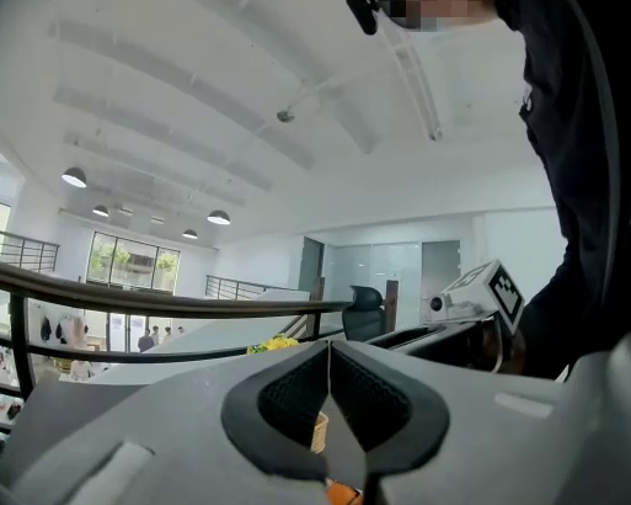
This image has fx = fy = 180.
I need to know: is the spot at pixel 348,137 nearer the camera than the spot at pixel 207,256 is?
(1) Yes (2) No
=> 1
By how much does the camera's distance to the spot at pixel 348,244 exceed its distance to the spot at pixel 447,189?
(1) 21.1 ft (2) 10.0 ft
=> 2
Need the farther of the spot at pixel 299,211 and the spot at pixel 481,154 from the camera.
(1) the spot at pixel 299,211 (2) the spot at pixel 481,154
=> 1
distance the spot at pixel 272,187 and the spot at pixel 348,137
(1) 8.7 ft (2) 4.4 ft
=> 1
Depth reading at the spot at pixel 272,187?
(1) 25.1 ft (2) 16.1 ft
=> 2
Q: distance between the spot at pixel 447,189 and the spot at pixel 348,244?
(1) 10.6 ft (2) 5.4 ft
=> 1
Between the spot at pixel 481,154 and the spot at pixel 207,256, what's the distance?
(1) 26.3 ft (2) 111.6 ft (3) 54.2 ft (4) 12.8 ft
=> 1
